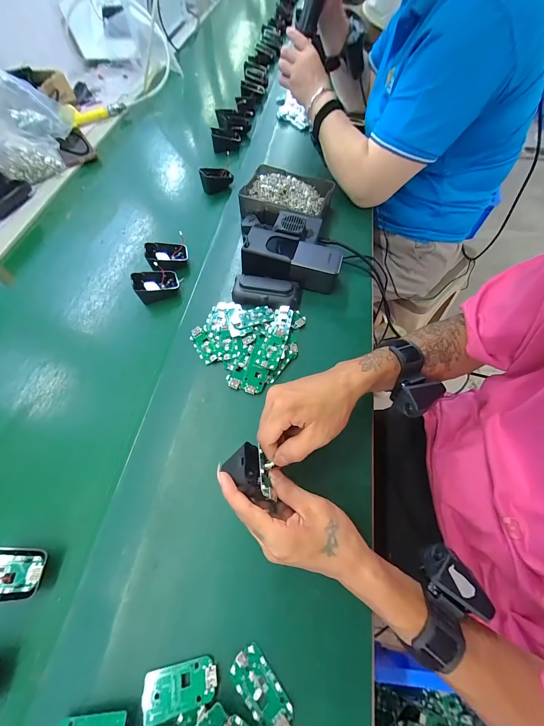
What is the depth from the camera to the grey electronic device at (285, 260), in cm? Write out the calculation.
Edges: (242, 247), (339, 273)
Real size across the view: about 16.5 cm
Size in pixels = sqrt((339 - 242)^2 + (273 - 247)^2) = 100 px
Focal length: about 280 px
Depth = focal length * real size / size in pixels = 280 * 16.5 / 100 = 46.2 cm
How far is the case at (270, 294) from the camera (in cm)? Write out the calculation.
Edges: (232, 288), (300, 298)
Real size across the view: about 11.0 cm
Size in pixels = sqrt((300 - 232)^2 + (298 - 288)^2) = 69 px
Depth = focal length * real size / size in pixels = 280 * 11.0 / 69 = 44.6 cm
